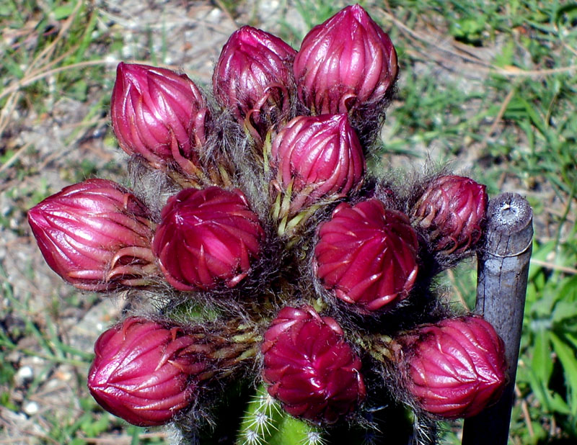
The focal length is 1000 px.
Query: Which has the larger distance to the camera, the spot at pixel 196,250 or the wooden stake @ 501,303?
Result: wooden stake @ 501,303
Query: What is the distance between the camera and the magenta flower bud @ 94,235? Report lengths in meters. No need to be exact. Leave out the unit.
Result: 0.42
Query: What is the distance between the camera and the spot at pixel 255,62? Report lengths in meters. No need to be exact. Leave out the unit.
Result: 0.46
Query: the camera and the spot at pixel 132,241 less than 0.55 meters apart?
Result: yes
